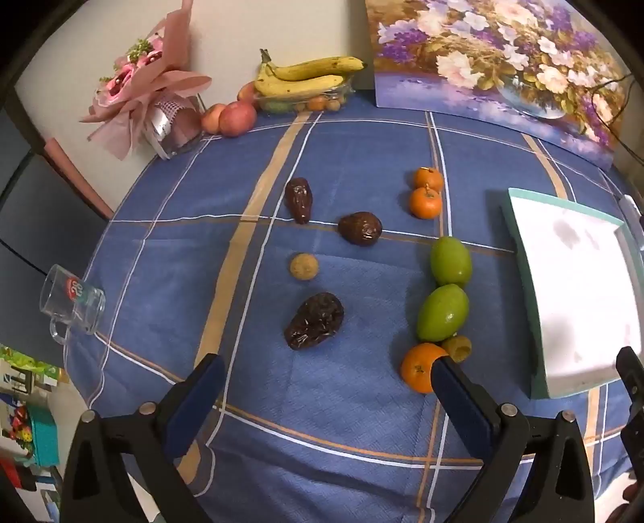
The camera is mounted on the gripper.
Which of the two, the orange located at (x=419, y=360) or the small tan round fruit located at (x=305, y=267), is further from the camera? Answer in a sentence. It's the small tan round fruit.
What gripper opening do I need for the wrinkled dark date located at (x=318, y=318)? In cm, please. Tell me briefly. About 3.5 cm.
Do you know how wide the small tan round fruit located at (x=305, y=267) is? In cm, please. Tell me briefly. 2.7 cm wide.
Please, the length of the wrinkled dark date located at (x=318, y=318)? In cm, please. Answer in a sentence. It comes to about 5.5 cm.
